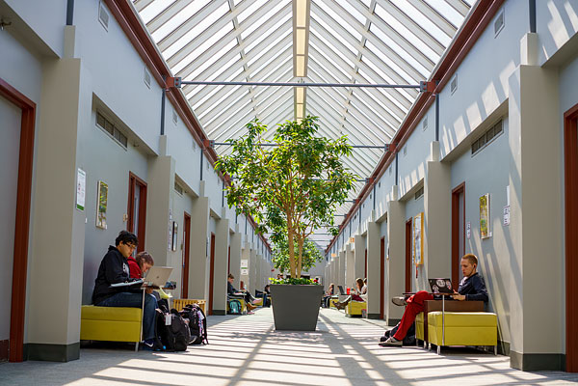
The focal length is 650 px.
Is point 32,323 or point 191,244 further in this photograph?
point 191,244

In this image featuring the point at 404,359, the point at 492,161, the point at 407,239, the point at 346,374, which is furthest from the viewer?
the point at 407,239

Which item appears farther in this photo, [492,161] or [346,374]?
[492,161]

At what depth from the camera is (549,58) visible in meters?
5.53

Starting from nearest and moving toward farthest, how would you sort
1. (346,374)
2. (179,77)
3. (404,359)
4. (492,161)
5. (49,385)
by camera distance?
(49,385) < (346,374) < (404,359) < (492,161) < (179,77)

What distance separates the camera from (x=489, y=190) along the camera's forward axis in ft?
25.6

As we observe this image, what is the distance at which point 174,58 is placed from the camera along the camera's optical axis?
10031mm

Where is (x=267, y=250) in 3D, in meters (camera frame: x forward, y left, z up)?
(41.84, 1.39, -3.67)

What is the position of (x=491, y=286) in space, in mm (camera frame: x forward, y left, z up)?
(7617, -2361, -1082)

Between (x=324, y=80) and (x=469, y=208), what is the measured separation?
564 cm

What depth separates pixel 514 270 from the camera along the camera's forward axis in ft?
19.2

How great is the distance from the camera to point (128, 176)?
8914mm

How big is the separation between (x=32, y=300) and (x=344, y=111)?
10157 mm

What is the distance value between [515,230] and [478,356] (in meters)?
1.75

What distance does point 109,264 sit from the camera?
656cm

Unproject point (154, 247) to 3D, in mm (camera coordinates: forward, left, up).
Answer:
(9945, 2043, -827)

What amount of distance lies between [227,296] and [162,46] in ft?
31.4

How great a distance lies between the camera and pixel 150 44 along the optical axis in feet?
28.8

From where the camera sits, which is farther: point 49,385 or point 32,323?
point 32,323

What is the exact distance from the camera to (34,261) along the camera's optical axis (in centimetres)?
550

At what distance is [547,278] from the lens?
18.3ft

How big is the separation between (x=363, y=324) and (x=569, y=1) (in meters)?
9.75

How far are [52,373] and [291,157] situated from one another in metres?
6.92
